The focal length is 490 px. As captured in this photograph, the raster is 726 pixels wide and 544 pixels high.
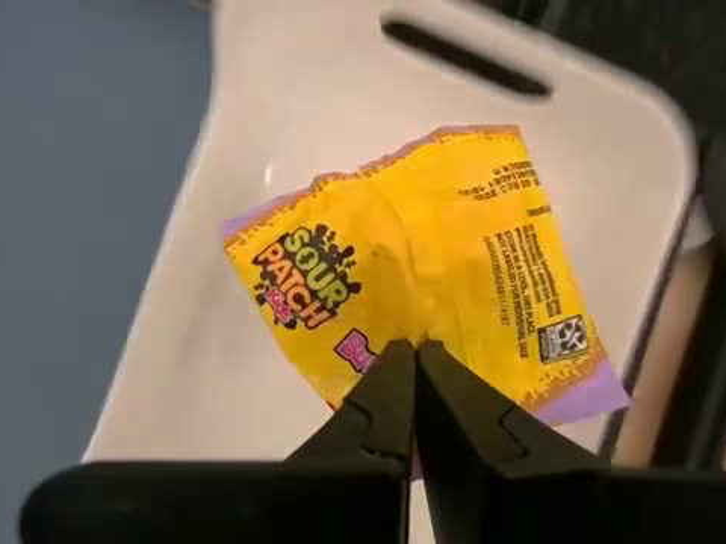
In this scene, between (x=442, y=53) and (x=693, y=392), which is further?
(x=693, y=392)

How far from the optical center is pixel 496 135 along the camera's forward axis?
11.8cm

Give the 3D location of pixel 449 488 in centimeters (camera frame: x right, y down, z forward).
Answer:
(1.4, 3.4, 7.6)

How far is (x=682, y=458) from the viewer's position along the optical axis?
202 mm

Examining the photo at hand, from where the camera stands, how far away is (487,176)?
0.376 ft

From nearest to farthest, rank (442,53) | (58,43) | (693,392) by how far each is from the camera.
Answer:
(442,53)
(58,43)
(693,392)

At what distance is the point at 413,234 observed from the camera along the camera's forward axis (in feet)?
0.359

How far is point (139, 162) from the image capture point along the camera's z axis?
0.628 ft

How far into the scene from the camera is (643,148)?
0.138 metres

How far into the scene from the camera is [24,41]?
18.6 cm

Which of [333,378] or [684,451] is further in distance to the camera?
[684,451]

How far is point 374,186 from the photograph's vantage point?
0.110 meters

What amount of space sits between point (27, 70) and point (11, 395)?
124mm

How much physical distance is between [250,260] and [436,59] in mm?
90

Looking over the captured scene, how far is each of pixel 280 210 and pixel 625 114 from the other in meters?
0.103

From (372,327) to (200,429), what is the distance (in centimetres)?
10.7

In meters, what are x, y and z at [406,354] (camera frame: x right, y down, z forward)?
(0.008, 0.016, 0.095)

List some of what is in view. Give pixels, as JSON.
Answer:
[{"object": "white bin", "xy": [280, 106]}]
